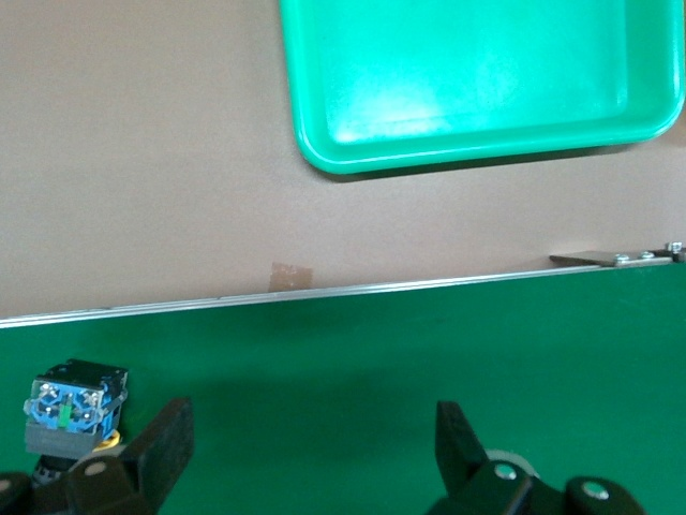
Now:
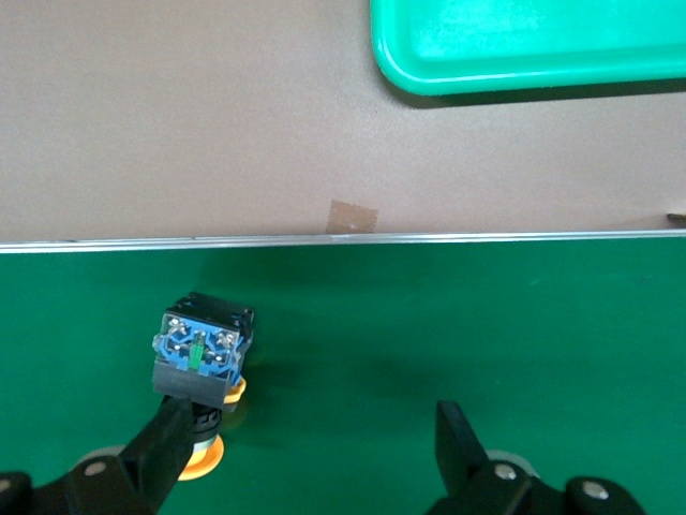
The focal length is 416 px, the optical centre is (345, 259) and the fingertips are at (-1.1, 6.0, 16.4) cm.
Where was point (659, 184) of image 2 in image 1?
[539, 232]
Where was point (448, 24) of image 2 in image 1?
[357, 116]
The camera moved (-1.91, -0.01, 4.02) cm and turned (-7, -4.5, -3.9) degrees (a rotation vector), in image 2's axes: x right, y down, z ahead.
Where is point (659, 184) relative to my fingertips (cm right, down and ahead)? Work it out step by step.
In image 1: (539, 232)
Lens distortion: small
Corrected for the turn = (539, 232) rotated by (7, 4.5, 3.9) degrees = (587, 193)
Parallax in x = 587 - 659 = -72 px
Pixels from centre = 587 - 345 = 242 px
Depth = (focal length · move right - pixels from centre · move ahead) / parallax = (416 · (-1.91) - 242 · 4.02) / (-72) = (-794.56 - 972.84) / (-72) = -1767.4 / (-72) = 24.5 cm
Right of the camera ≈ 18.7 cm
Down from the camera ≈ -4.5 cm
Offset = (right, down, depth) - fingertips = (18.7, -4.5, 24.5) - (-1.1, 6.0, 16.4) = (19.8, -10.5, 8.1) cm
Between the fingers? no
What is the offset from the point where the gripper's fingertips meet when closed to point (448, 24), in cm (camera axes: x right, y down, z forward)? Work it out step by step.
In image 1: (357, 116)
Lens distortion: small
Corrected for the turn = (357, 116) rotated by (7, 4.5, 3.9) degrees = (403, 58)
Parallax in x = 403 - 448 = -45 px
Pixels from centre = 403 - 345 = 58 px
Depth = (focal length · move right - pixels from centre · move ahead) / parallax = (416 · (-1.91) - 58 · 4.02) / (-45) = (-794.56 - 233.16) / (-45) = -1027.72 / (-45) = 22.8 cm
Right of the camera ≈ 5.7 cm
Down from the camera ≈ -13.0 cm
Offset = (right, down, depth) - fingertips = (5.7, -13.0, 22.8) - (-1.1, 6.0, 16.4) = (6.8, -19.0, 6.4) cm
Between the fingers? no
